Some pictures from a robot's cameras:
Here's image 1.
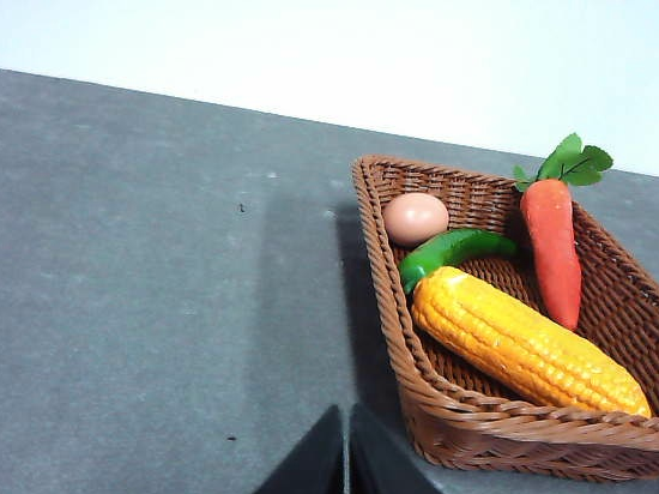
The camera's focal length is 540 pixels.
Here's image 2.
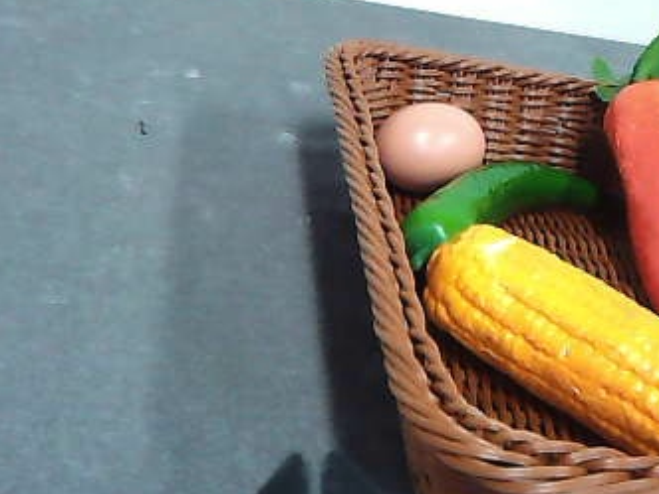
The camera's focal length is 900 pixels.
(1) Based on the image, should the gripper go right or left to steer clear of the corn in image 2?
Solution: left
